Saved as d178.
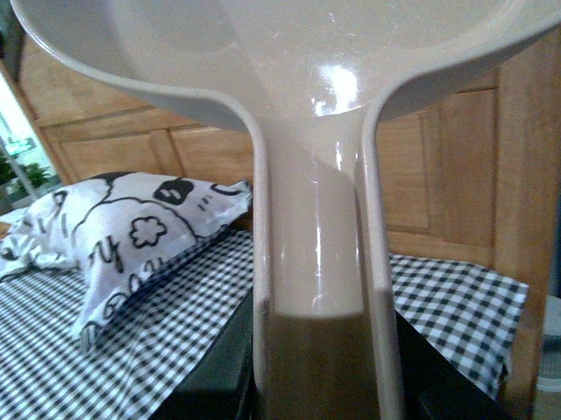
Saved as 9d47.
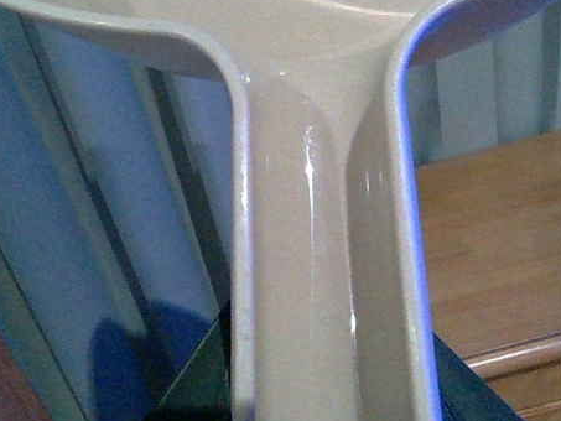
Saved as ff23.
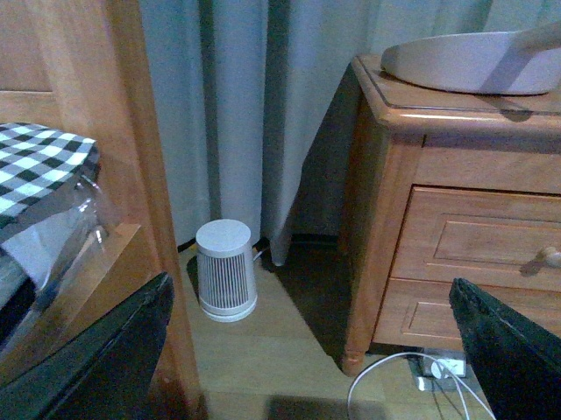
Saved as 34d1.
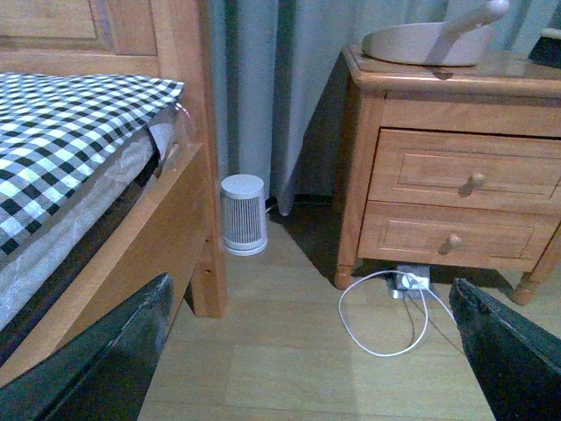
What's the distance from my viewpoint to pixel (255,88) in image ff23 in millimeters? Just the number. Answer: 670
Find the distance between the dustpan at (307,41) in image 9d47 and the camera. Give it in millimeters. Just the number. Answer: 150
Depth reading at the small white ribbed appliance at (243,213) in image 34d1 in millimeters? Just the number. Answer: 897
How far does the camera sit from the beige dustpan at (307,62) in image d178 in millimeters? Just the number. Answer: 158
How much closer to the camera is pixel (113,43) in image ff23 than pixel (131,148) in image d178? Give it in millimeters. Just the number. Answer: 628
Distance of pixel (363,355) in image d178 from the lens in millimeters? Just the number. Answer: 83
